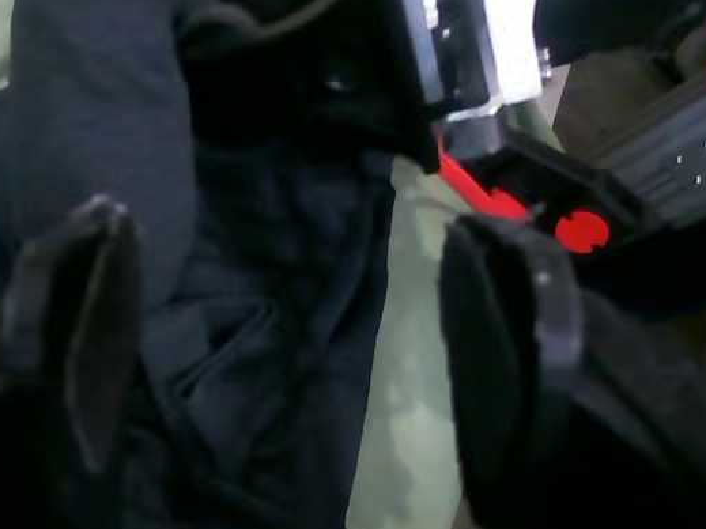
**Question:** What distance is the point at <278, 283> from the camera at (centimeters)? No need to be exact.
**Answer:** Approx. 23 cm.

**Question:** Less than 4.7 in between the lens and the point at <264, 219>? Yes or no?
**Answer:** No.

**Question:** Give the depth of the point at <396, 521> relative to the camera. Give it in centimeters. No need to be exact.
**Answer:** Approx. 23 cm.

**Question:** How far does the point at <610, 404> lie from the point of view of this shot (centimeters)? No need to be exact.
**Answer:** Approx. 7 cm.

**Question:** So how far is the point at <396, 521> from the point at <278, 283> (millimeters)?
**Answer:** Approx. 84 mm.

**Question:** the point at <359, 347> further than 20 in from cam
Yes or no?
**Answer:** No.

